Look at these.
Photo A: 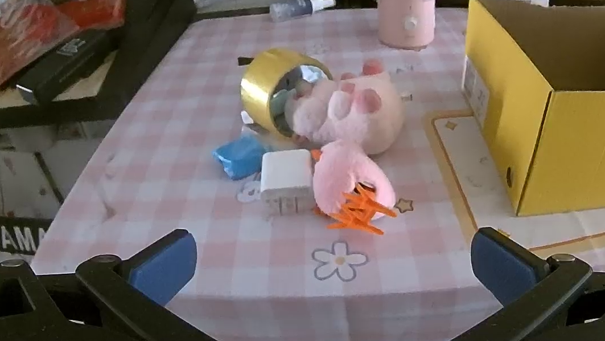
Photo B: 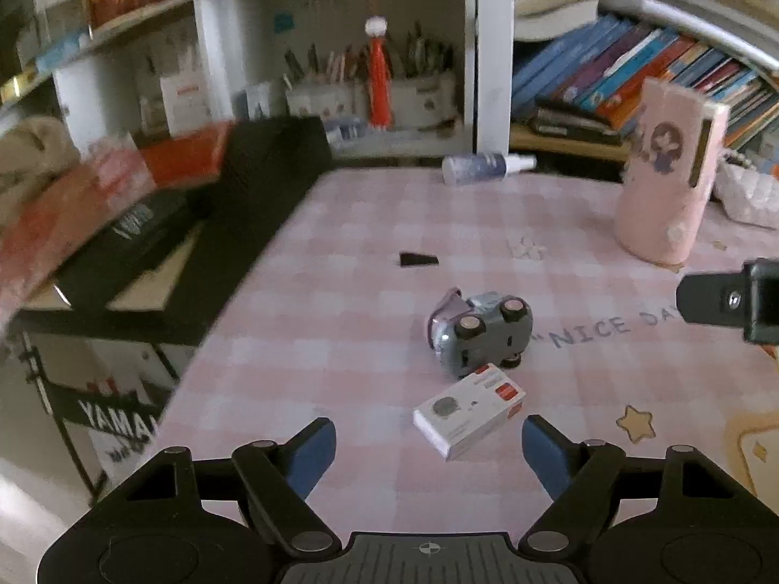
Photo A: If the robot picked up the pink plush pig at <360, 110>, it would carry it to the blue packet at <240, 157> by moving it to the left in the frame.
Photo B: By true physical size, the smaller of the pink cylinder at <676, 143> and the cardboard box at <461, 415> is the cardboard box.
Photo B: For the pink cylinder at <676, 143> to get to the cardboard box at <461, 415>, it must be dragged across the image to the left.
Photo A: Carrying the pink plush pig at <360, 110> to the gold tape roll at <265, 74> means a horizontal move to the left in the frame.
